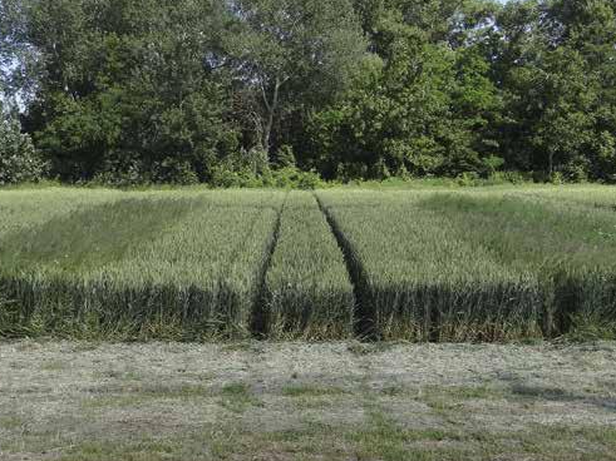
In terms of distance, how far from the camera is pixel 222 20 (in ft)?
133

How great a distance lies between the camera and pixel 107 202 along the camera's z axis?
2429cm

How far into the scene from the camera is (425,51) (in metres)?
45.5

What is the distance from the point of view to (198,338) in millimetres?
8985

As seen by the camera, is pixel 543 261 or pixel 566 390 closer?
pixel 566 390

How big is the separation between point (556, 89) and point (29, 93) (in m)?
31.1

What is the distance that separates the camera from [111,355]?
8.42m

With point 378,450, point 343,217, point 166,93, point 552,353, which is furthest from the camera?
point 166,93

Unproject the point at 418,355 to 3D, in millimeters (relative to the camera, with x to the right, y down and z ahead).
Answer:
(1235, 1398, 8446)

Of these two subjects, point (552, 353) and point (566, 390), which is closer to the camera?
point (566, 390)

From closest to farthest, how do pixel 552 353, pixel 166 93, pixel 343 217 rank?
pixel 552 353, pixel 343 217, pixel 166 93

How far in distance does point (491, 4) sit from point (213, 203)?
34.8m

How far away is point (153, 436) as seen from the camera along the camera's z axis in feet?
18.3

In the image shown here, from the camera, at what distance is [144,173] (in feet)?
136

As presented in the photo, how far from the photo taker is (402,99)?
140 ft

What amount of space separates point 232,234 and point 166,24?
28633mm

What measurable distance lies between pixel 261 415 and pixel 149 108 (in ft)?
119

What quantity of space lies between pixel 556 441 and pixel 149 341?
5.08 metres

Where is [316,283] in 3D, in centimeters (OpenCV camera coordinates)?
(11, 65, 916)

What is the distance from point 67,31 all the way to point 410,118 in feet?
66.8

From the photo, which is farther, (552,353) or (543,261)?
(543,261)

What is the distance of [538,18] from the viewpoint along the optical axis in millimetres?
49550

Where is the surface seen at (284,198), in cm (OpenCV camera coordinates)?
(-89, -120, 2814)
